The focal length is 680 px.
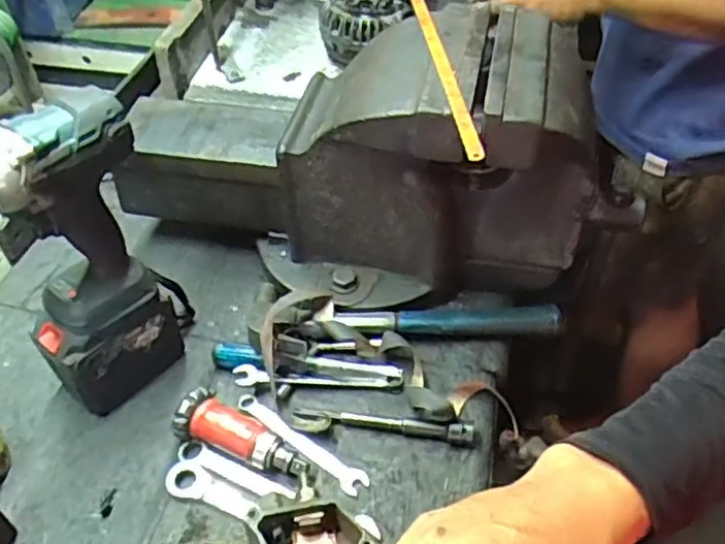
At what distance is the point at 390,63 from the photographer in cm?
65.3

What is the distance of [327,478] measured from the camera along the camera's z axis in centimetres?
63.7

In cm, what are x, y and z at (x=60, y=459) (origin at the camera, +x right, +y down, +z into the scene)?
(-28.7, 17.9, 65.6)

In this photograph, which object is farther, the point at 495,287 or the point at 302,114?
the point at 495,287

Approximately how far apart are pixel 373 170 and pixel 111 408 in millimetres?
352

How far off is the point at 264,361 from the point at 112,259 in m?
0.17

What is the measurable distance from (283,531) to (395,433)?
0.29 metres

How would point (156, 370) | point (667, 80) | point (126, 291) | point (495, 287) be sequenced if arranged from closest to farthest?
point (126, 291)
point (156, 370)
point (495, 287)
point (667, 80)

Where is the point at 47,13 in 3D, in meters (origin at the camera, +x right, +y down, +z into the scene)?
(-0.600, -0.492, 1.334)

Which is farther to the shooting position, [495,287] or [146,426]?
[495,287]

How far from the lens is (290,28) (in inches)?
48.00

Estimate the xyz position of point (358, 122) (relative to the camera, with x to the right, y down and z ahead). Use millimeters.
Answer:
(-3, -133, 610)

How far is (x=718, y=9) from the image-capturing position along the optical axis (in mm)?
730

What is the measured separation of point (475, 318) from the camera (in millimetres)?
731

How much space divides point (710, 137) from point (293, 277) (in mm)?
607

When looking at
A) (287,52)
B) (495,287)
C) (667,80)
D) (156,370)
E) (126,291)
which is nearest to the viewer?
(126,291)

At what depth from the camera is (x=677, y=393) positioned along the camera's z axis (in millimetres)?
351

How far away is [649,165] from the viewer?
1012 mm

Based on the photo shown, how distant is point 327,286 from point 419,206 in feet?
0.49

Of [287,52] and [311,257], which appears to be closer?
[311,257]

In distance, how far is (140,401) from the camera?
70.0 cm

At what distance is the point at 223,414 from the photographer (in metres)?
0.66

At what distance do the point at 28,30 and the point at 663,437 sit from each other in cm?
143.5
